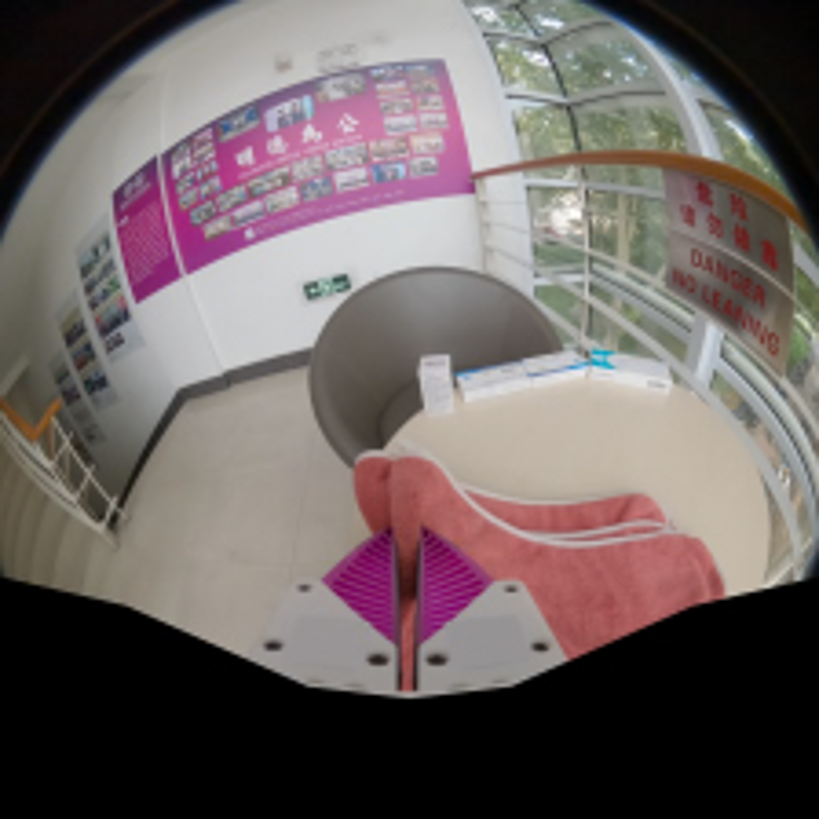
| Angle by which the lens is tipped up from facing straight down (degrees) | 54 |
